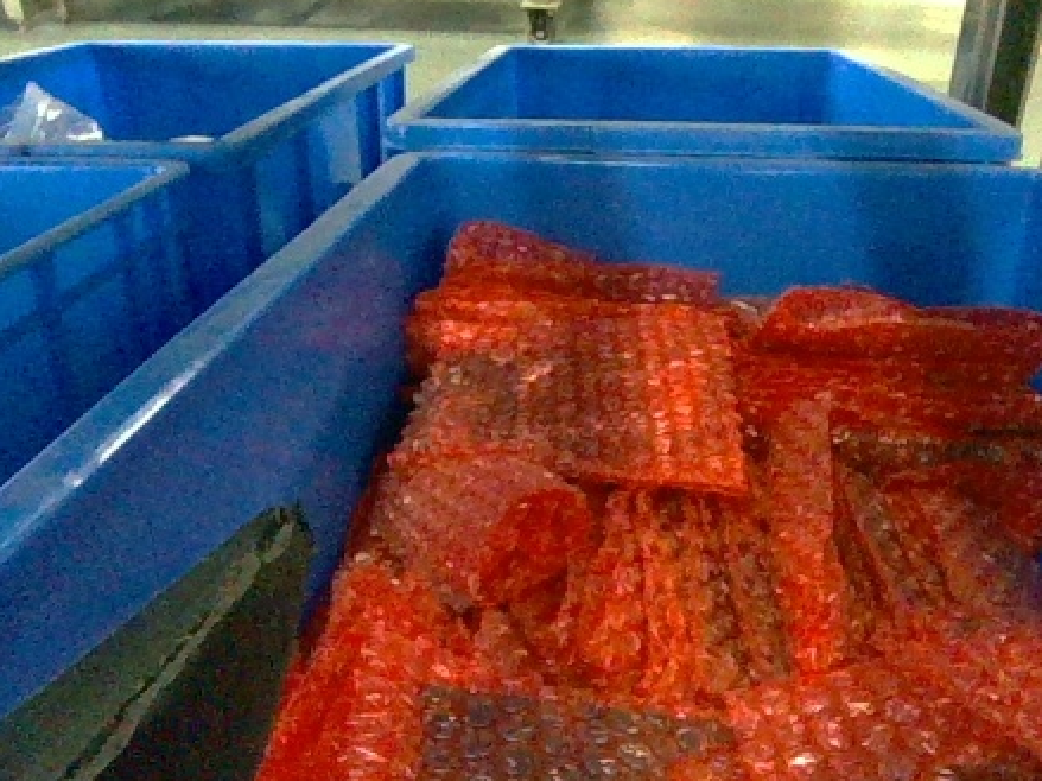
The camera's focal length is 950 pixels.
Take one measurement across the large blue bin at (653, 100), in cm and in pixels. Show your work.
Actual size ≈ 35.3 cm
Edges: (431, 97), (970, 106)
Apparent size = √((970 - 431)² + (106 - 97)²) = 539 px
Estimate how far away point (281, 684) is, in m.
0.094
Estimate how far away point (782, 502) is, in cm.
34.5
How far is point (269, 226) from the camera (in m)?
0.594
